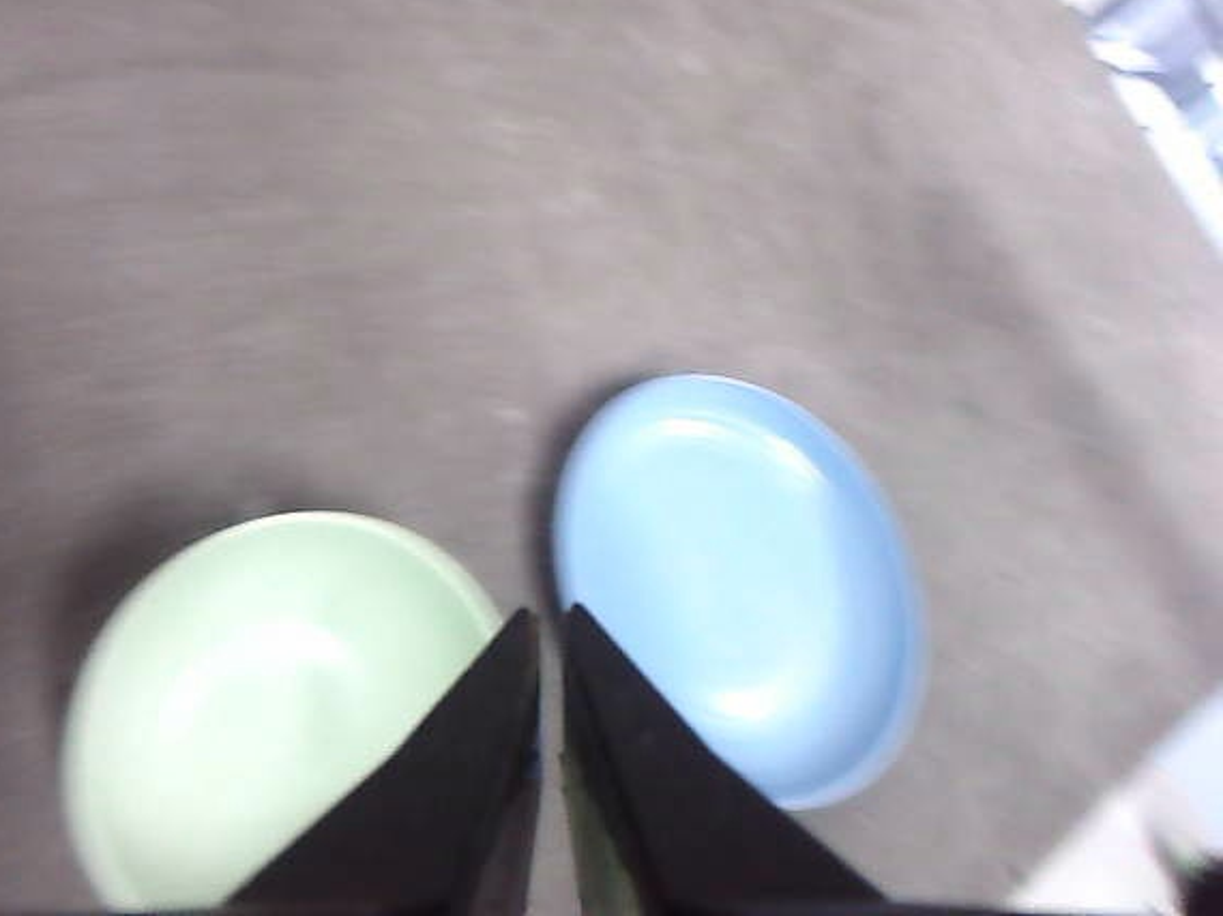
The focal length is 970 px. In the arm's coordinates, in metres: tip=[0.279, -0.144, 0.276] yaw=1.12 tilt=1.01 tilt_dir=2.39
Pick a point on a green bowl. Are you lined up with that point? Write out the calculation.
Green bowl: pixel (260, 702)
Where the gripper would land, going straight down: (227, 889)
Offset right in the picture ~ 0.000 m
Offset up in the picture ~ 0.059 m
Picture right, in the arm's axes = (cos(yaw), sin(yaw)) = (cos(1.12), sin(1.12)) = (0.436, 0.900)
Picture up, in the arm's axes = (-sin(yaw), cos(yaw)) = (-0.900, 0.436)
Move = offset right * picture right + offset up * picture up = 0.000 * (0.436, 0.900) + 0.059 * (-0.900, 0.436) = (-0.053, 0.026) m
New position = tip + move = (0.279, -0.144) + (-0.053, 0.026) = (0.226, -0.118) m
Length of the move = sqrt((-0.053)**2 + 0.026**2) = 0.059 m
Lined up (within 0.02 m)? 0.059 >= 0.02, so no
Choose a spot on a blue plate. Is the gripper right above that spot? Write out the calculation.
Blue plate: pixel (741, 573)
Where the gripper would land, going straight down: (227, 889)
Offset right in the picture ~ 0.213 m
Offset up in the picture ~ 0.145 m
Picture right, in the arm's axes = (cos(yaw), sin(yaw)) = (cos(1.12), sin(1.12)) = (0.436, 0.900)
Picture up, in the arm's axes = (-sin(yaw), cos(yaw)) = (-0.900, 0.436)
Move = offset right * picture right + offset up * picture up = 0.213 * (0.436, 0.900) + 0.145 * (-0.900, 0.436) = (-0.038, 0.255) m
New position = tip + move = (0.279, -0.144) + (-0.038, 0.255) = (0.241, 0.111) m
Length of the move = sqrt((-0.038)**2 + 0.255**2) = 0.258 m
Lined up (within 0.02 m)? 0.258 >= 0.02, so no
